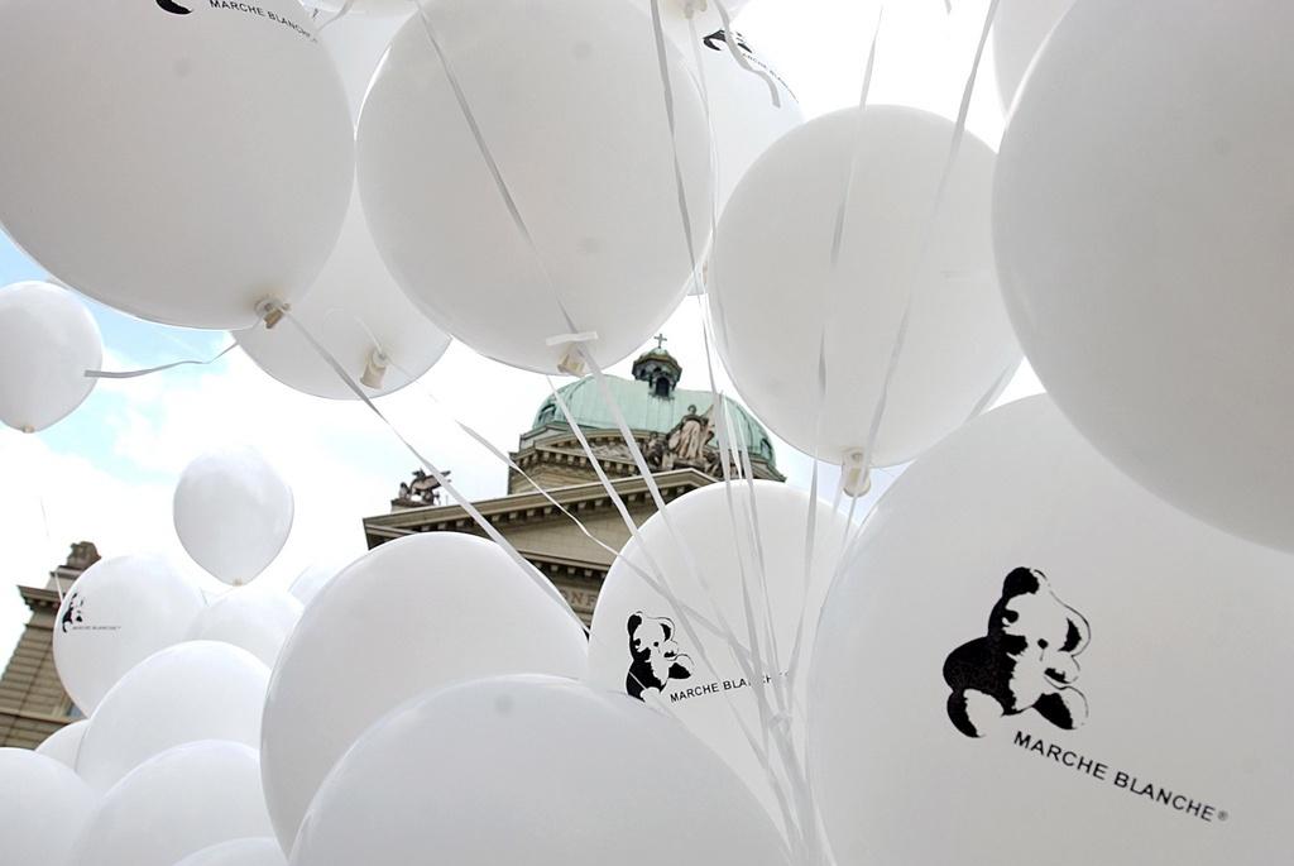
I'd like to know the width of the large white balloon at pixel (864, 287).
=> 25 cm.
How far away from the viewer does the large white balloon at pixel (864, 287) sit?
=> 151 cm.
